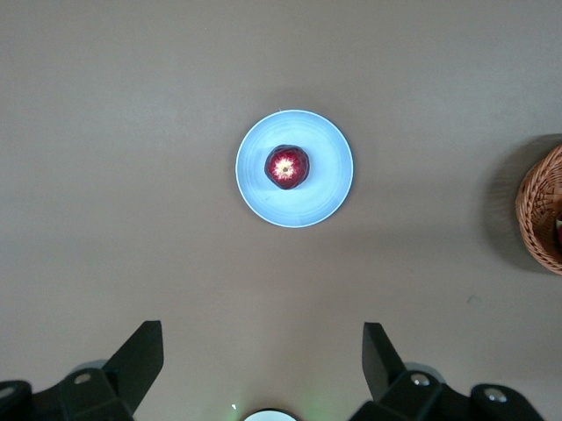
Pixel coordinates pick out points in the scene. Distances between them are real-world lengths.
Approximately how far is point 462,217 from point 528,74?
10.09 inches

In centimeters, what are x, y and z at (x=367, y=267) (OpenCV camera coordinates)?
(15.6, 10.0, 63.4)

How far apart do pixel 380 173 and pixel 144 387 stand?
0.537m

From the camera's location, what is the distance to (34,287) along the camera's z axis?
66.5 cm

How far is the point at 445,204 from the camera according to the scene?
0.606 metres

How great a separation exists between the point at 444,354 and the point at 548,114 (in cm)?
47.4

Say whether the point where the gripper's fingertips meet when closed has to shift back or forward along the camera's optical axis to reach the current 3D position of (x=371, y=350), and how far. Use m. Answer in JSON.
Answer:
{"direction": "back", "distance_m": 0.027}

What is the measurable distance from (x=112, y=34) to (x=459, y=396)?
676 mm

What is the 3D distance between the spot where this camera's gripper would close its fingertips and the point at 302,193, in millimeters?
450

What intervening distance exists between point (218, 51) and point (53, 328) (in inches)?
24.76

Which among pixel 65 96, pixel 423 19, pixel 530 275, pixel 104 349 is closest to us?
pixel 423 19

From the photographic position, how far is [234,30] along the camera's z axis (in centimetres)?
55.8

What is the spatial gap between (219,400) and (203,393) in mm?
38

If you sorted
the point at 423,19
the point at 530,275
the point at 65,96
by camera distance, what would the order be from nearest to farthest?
1. the point at 423,19
2. the point at 65,96
3. the point at 530,275

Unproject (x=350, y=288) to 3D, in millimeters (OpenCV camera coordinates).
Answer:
(127, 140, 644)

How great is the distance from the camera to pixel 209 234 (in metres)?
0.631

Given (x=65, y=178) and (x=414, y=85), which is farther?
(x=65, y=178)

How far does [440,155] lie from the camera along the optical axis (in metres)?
0.589

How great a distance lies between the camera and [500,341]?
25.83 inches

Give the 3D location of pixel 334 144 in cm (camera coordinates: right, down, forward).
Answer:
(8.5, -11.9, 57.6)

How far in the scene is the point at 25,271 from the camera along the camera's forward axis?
2.159ft

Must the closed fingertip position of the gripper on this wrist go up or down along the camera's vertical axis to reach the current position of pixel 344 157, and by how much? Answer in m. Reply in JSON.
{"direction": "up", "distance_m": 0.158}

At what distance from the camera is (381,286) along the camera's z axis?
0.641 metres

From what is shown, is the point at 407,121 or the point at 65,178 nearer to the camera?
the point at 407,121

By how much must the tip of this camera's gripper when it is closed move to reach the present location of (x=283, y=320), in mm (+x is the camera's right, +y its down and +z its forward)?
(9, 145, 498)

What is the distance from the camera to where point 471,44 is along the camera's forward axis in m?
0.551
